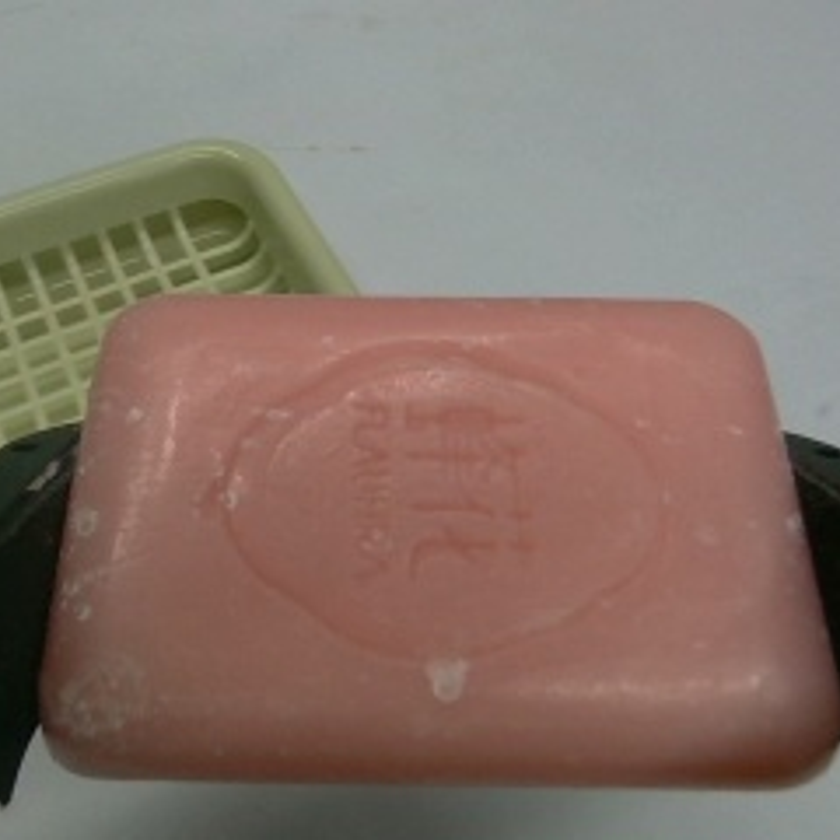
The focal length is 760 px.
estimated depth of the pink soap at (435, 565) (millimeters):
64
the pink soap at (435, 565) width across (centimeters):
4
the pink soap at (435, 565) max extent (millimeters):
66
